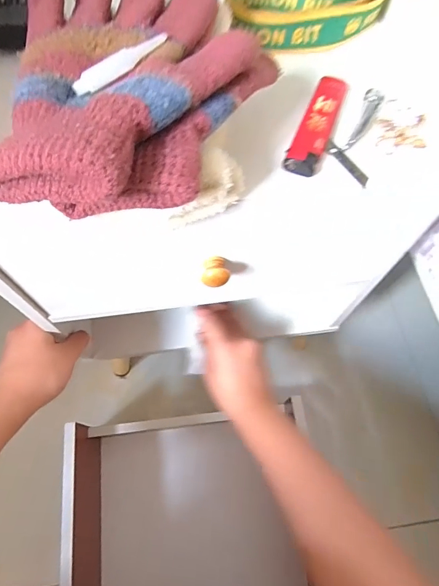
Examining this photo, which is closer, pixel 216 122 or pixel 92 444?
pixel 216 122

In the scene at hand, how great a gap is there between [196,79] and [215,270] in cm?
13.7

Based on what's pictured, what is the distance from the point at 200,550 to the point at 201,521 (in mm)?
39

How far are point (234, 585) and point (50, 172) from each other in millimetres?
618

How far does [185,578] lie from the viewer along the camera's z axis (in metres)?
0.56

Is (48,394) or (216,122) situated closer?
(216,122)

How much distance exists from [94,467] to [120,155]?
0.47 metres

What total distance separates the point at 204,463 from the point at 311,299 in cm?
34.1

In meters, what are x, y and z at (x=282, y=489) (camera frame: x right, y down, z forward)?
(0.056, 0.174, 0.343)

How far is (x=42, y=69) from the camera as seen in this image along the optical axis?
0.20m

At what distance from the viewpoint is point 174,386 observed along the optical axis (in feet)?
1.90

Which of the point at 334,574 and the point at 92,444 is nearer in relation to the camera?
the point at 334,574

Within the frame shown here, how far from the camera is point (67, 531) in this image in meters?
0.40

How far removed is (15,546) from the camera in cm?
59.8

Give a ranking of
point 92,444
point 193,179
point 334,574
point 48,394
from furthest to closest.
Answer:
point 92,444 > point 48,394 > point 334,574 > point 193,179

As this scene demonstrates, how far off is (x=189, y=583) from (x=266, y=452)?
342mm

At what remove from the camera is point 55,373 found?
0.35 meters

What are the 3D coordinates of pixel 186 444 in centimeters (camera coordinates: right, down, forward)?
(-5.3, 24.5, 62.5)

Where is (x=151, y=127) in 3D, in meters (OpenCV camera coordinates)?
(-0.030, -0.072, 0.168)

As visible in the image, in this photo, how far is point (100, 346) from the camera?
48.6 centimetres

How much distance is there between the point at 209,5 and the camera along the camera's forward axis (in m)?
0.22

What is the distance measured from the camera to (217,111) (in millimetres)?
188

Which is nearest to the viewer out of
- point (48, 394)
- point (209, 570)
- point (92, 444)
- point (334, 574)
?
point (334, 574)
